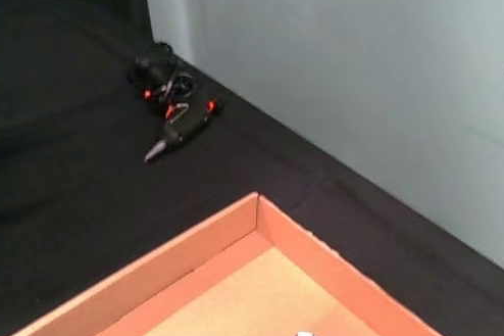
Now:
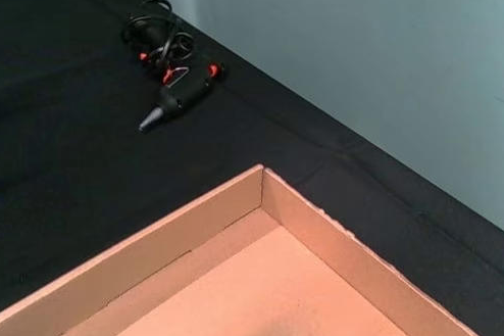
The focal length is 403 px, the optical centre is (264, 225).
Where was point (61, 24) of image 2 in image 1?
[69, 63]
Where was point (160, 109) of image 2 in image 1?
[163, 142]
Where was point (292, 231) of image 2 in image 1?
[284, 251]
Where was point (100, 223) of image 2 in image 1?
[111, 246]
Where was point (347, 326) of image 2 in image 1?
[334, 334]
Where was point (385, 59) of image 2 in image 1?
[368, 91]
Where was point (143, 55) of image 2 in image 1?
[147, 94]
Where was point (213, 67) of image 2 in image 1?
[211, 104]
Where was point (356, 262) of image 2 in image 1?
[341, 278]
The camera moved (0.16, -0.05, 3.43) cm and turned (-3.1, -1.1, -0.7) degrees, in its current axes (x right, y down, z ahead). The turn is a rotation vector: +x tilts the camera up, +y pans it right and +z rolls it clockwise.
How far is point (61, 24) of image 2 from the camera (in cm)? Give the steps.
Match in image 1: (69, 63)
Lens distortion: small
With the camera's turn undone = (69, 63) rotated by (3.1, 1.1, 0.7) degrees = (76, 36)
Disparity in x = 76 - 61 = 15 px
Pixels from centre = 76 - 264 = -188 px
Depth = (focal length · move right - pixels from centre · move ahead) / disparity = (403 · 0.16 - (-188) · 3.43) / 15 = (64.48 - (-644.84)) / 15 = 709.32 / 15 = 47.3 cm
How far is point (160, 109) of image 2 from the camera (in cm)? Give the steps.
Match in image 1: (163, 142)
Lens distortion: small
With the camera's turn undone = (163, 142) rotated by (3.1, 1.1, 0.7) degrees = (171, 118)
Disparity in x = 171 - 160 = 11 px
Pixels from centre = 171 - 264 = -93 px
Depth = (focal length · move right - pixels from centre · move ahead) / disparity = (403 · 0.16 - (-93) · 3.43) / 11 = (64.48 - (-318.99)) / 11 = 383.47 / 11 = 34.9 cm
